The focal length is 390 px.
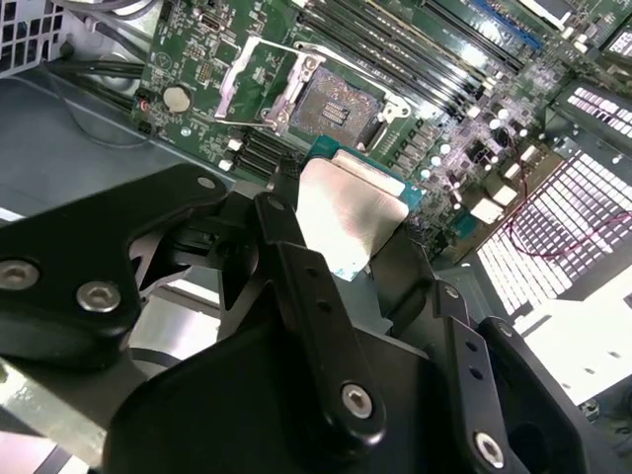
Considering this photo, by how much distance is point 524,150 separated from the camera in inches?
12.28

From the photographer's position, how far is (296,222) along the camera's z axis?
105 mm

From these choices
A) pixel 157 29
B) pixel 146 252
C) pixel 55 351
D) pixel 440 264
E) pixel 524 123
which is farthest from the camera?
pixel 440 264

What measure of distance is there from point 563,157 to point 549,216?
0.050 metres

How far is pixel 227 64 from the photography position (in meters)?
0.292

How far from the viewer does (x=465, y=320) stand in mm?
107

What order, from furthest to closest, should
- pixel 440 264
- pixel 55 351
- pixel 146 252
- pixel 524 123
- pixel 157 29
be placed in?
pixel 440 264, pixel 524 123, pixel 157 29, pixel 146 252, pixel 55 351

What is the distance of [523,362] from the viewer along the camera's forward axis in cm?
9.9

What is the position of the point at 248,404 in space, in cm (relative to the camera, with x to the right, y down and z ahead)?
(-1.0, 2.6, 6.1)

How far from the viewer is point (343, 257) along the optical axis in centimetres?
16.0

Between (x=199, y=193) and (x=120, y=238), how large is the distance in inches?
1.11

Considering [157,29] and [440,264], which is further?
[440,264]

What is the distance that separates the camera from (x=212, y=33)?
0.916 feet

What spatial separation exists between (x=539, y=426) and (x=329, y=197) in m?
0.092

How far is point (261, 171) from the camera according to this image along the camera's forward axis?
338 millimetres

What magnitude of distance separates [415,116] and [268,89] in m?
0.117

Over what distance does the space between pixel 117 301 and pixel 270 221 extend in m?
0.045

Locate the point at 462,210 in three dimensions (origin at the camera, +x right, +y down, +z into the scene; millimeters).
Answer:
(136, -22, 358)

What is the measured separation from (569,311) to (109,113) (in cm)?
36.1

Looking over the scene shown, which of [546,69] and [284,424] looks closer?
[284,424]

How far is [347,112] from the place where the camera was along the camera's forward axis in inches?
12.01

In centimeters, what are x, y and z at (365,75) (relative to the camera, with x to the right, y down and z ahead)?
(3.9, -11.9, 29.2)

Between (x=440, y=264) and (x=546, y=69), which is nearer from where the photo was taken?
(x=546, y=69)
